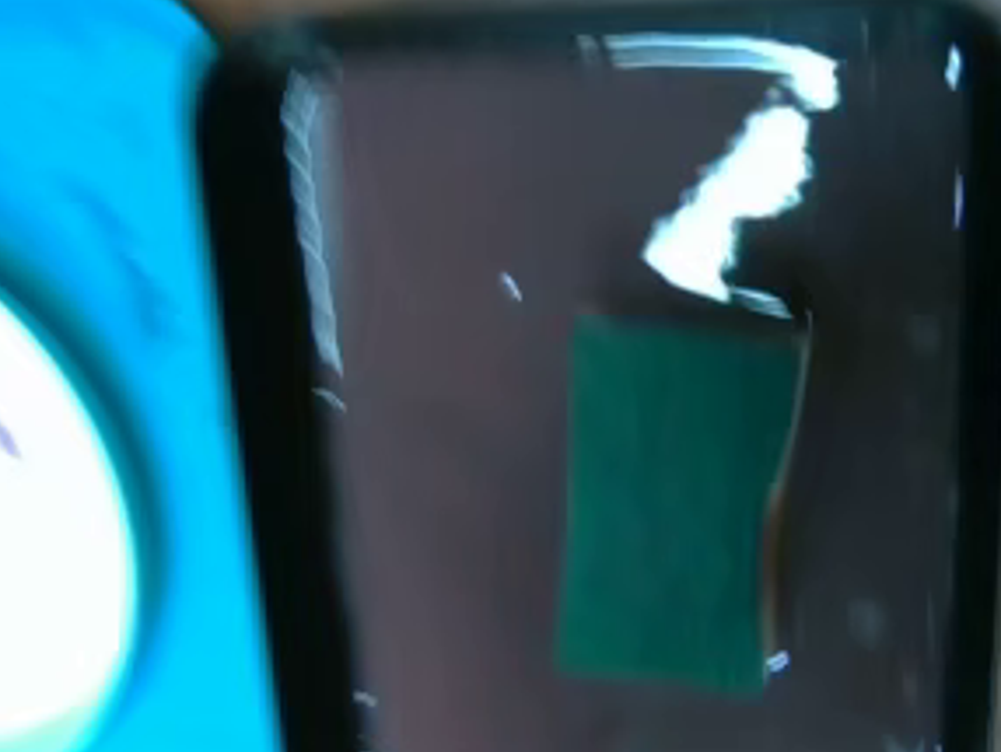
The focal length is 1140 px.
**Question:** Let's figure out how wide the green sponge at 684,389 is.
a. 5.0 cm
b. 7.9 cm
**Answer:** a

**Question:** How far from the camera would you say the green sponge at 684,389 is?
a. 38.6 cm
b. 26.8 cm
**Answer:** b

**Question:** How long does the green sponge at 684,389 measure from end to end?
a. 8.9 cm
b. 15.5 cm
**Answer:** a

